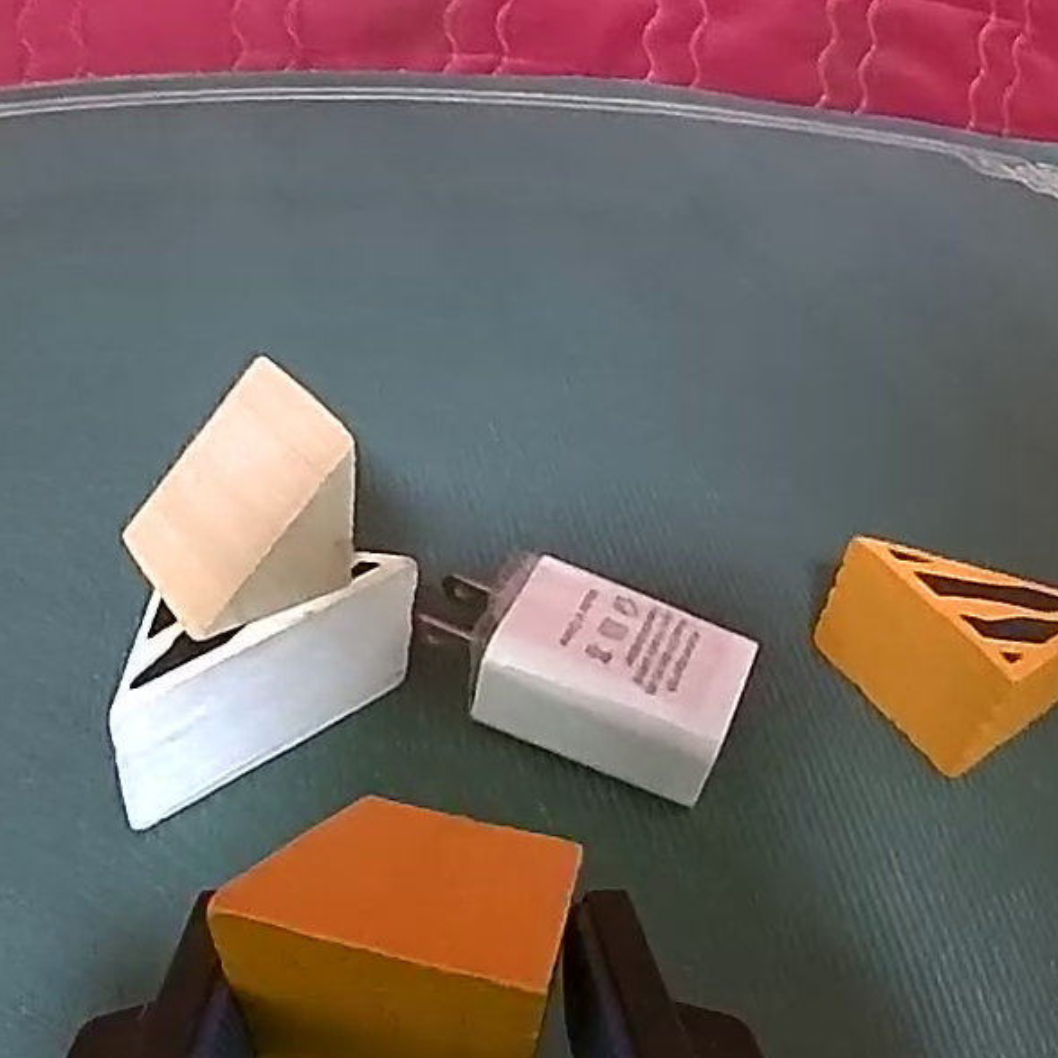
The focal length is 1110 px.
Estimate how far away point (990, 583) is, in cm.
19.2
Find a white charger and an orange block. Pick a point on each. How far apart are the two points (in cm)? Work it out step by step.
White charger: pixel (615, 673), depth ≈ 17.9 cm
Orange block: pixel (402, 988), depth ≈ 9.8 cm
Gap in the image plane ≈ 4.2 cm
Depth gap = 17.9 - 9.8 = 8.1 cm
Total distance = √(gap in the image plane² + depth gap²) = √(4.2² + 8.1²) = 9.1 cm
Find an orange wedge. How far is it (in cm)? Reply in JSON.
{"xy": [959, 653], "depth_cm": 18.4}
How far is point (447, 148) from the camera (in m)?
0.402
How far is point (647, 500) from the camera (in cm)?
25.1
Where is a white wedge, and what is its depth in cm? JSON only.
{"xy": [265, 700], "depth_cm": 17.6}
